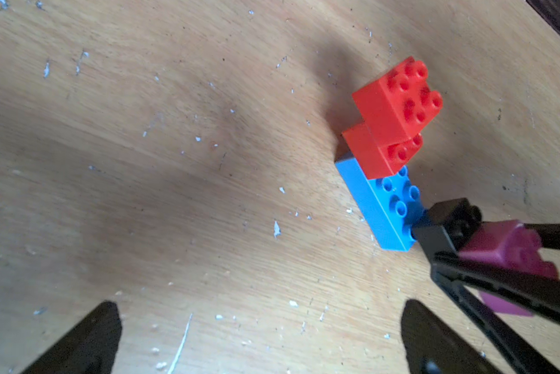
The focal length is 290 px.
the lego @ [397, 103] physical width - 3.7 cm.
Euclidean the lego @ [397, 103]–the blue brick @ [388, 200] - 6.3 cm.
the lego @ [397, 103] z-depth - 14.4 cm.
